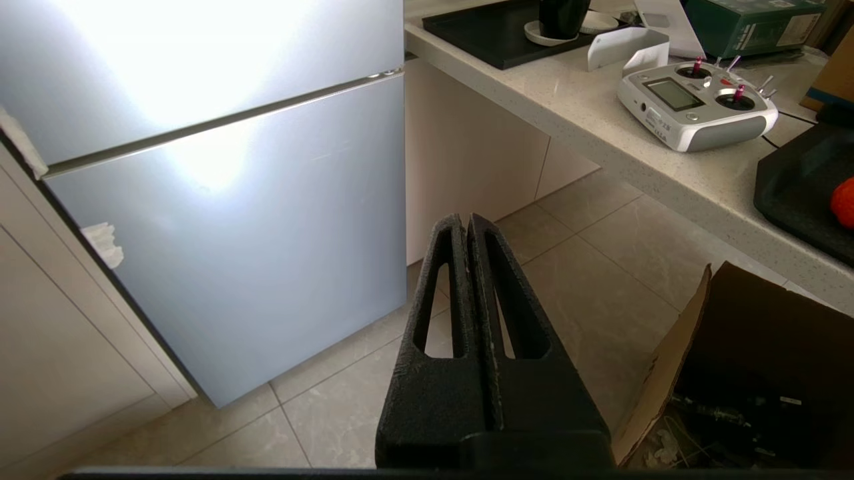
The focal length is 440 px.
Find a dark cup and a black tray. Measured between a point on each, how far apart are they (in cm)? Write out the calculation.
Dark cup: pixel (558, 21), depth ~ 78.6 cm
Black tray: pixel (802, 172), depth ~ 55.4 cm
Offset across the image ~ 39.3 cm
Depth offset = 78.6 - 55.4 = 23.2 cm
Distance = sqrt(offset across the image**2 + depth offset**2) = sqrt(39.3**2 + 23.2**2) = 45.6 cm
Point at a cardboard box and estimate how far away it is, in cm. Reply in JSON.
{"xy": [754, 335], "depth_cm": 110.4}
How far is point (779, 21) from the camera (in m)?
0.742
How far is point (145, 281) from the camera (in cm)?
79.3
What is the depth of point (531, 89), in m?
0.697
